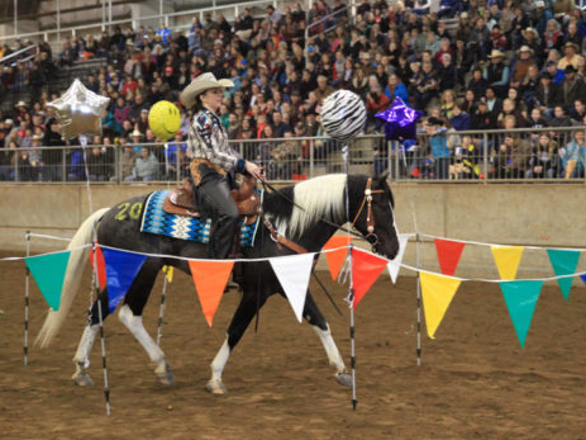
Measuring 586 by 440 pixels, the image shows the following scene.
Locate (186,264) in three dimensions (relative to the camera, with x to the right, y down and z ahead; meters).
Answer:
(-0.93, 0.39, 7.84)

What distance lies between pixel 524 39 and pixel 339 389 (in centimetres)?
1172

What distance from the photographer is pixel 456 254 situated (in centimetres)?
879

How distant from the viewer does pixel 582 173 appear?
1361 cm

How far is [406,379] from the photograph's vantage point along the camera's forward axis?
312 inches

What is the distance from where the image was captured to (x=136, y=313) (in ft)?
26.2

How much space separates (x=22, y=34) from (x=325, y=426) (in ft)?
108

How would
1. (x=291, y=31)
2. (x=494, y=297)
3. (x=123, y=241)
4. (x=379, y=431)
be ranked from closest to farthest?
(x=379, y=431) → (x=123, y=241) → (x=494, y=297) → (x=291, y=31)

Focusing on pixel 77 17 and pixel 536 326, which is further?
pixel 77 17

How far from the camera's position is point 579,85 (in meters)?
14.9

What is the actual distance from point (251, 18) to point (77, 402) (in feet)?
62.6

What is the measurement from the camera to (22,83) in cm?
3023

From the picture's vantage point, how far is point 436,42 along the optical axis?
62.2ft

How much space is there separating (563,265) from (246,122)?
12512 millimetres

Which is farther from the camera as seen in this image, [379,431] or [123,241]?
[123,241]

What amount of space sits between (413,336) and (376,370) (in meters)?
1.88

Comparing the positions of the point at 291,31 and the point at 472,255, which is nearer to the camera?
the point at 472,255

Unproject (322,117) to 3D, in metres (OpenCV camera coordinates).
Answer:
(0.29, -1.02, 8.90)

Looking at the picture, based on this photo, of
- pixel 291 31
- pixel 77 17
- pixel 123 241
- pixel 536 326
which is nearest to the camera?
pixel 123 241

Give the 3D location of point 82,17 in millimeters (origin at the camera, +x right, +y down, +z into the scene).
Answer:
(-8229, -7942, 35721)

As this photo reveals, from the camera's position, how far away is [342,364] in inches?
308

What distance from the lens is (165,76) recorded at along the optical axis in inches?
952

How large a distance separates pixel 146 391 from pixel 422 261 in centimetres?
885
